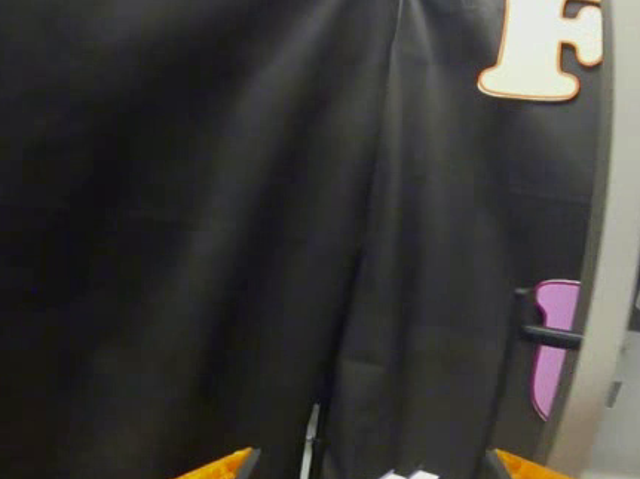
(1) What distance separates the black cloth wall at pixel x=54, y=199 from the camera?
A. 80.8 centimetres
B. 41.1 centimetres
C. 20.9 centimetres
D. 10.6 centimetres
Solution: B. 41.1 centimetres
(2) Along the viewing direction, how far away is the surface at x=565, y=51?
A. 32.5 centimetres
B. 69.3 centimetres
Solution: B. 69.3 centimetres
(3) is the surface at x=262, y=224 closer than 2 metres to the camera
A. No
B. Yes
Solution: B. Yes
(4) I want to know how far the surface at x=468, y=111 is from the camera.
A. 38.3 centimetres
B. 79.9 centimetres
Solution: B. 79.9 centimetres
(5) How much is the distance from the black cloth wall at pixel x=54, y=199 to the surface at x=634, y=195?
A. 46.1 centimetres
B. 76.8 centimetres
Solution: A. 46.1 centimetres
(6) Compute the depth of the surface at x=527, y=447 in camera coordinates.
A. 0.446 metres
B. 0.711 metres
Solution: B. 0.711 metres
